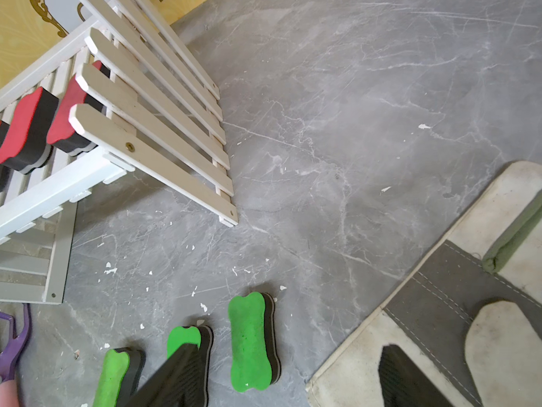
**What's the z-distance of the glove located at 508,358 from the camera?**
It's about 16.0cm away.

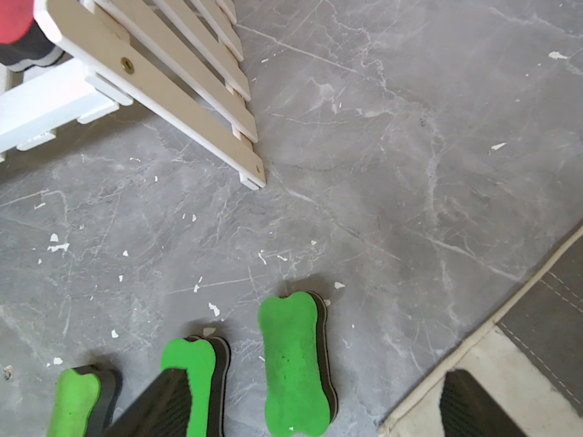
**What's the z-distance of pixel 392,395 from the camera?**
It's about 22.1cm away.

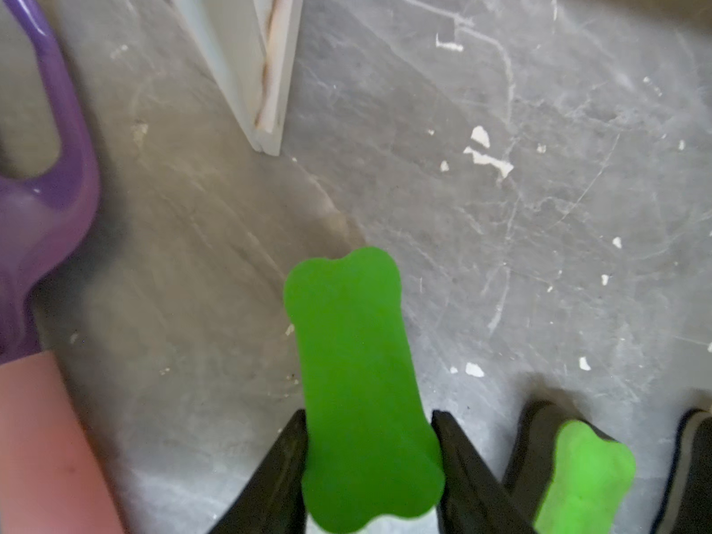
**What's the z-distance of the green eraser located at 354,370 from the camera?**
It's about 9.1cm away.

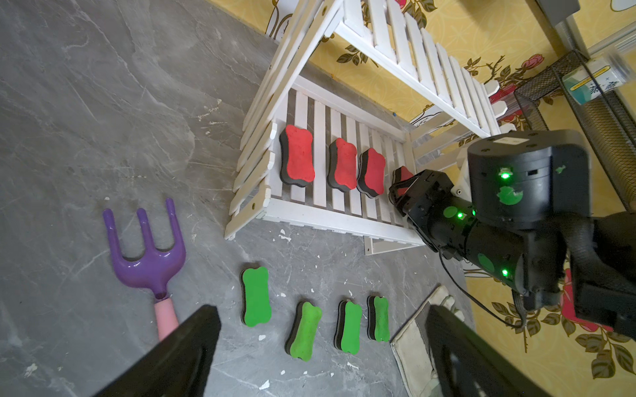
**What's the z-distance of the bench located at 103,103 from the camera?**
It's about 30.4cm away.

